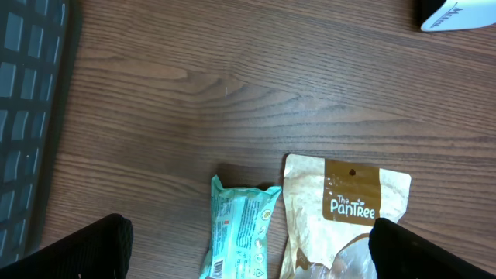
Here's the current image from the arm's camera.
A tight bounding box around the green packet at (x=242, y=205) must grow to also include the PanTree pouch at (x=339, y=194). Which side edge has to be pushed outward, the left or right one?
a) left
b) right
b
Suppose someone at the camera is told the green packet at (x=242, y=205) is leftward of the PanTree pouch at (x=339, y=194). Were they told the truth?
a) yes
b) no
a
